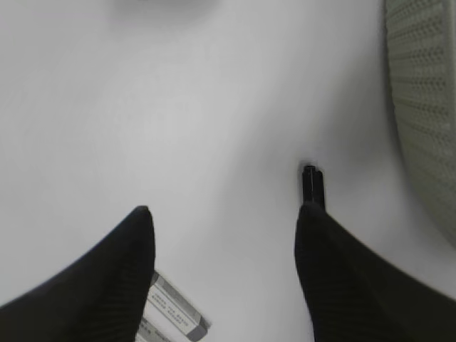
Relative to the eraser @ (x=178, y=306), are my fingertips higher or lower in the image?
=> higher
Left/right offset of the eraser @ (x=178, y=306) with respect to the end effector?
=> left by 3.3 cm
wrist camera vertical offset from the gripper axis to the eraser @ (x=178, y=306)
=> down by 12.8 cm
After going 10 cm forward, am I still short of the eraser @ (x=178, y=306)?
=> no
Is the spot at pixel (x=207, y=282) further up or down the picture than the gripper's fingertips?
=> down
